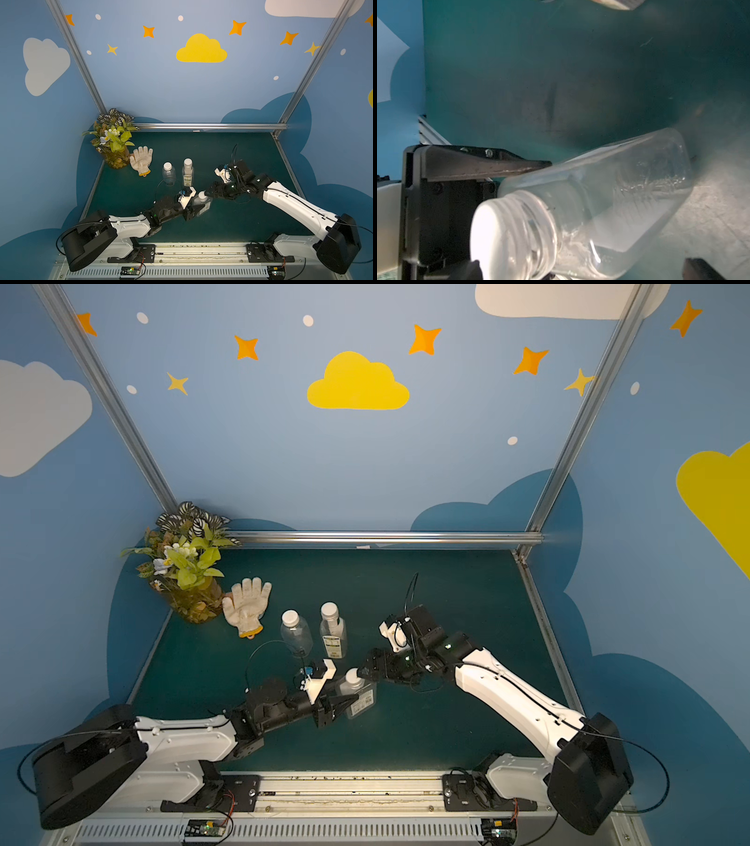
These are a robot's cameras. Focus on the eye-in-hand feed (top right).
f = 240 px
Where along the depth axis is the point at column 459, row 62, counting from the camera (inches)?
18.2 inches.
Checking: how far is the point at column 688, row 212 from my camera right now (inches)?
8.0 inches.
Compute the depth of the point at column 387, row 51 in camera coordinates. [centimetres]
58.3 centimetres.
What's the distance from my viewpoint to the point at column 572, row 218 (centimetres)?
10.1 centimetres.
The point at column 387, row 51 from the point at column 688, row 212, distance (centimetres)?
69.6 centimetres.
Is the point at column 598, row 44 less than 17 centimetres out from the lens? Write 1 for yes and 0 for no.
0
